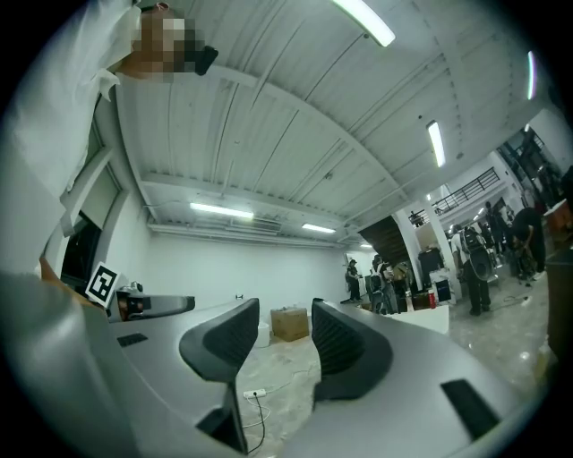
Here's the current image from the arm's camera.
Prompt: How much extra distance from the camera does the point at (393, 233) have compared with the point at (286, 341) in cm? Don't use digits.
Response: one hundred forty-three centimetres

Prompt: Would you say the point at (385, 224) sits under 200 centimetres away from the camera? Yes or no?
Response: no

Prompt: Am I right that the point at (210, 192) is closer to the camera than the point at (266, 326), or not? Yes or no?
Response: yes

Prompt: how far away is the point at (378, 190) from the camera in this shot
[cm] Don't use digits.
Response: two hundred seventy-six centimetres

